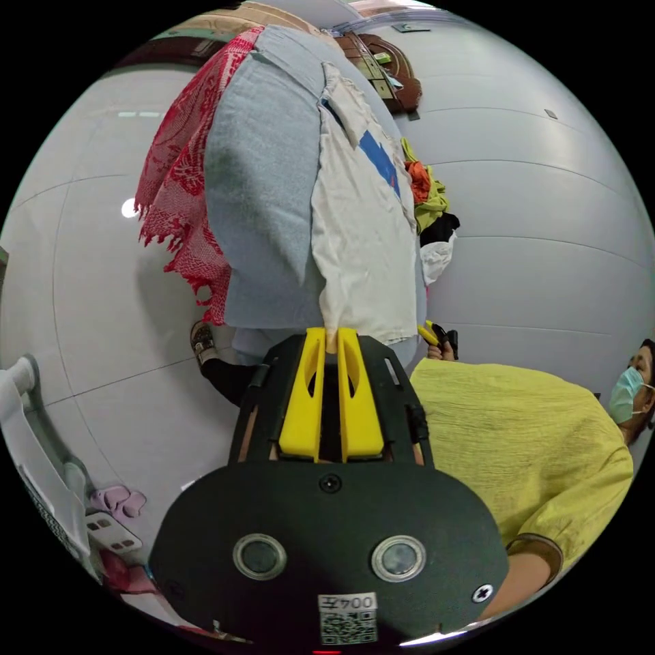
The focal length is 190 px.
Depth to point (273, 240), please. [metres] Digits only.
0.170

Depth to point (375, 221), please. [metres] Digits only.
0.357

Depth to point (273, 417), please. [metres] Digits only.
0.068

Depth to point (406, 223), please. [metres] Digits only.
0.615

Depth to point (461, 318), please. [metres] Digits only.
1.187

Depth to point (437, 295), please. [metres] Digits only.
1.244

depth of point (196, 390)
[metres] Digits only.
0.809

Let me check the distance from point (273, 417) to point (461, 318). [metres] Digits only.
1.475

